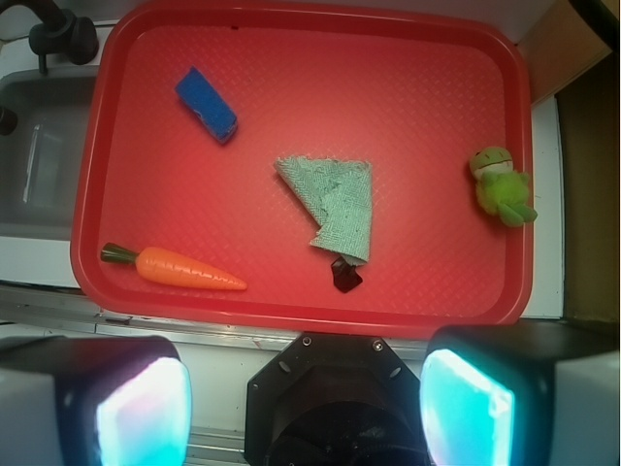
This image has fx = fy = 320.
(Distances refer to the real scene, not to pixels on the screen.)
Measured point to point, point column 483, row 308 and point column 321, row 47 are 30.4 centimetres apart.
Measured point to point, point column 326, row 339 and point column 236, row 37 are 31.4 centimetres apart.
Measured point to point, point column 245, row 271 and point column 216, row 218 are 5.8 centimetres apart.
